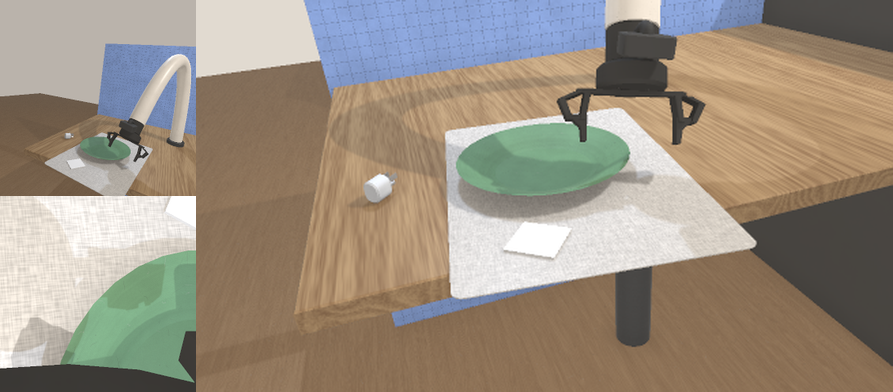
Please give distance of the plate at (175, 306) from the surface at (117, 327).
About 49 millimetres, straight-line.

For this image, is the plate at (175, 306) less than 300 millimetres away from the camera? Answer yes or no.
Yes

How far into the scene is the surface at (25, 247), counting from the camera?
The surface at (25, 247) sits about 147 millimetres away.

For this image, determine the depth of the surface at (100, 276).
The camera is 158 millimetres from the surface at (100, 276).

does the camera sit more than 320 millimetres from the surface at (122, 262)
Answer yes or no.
No

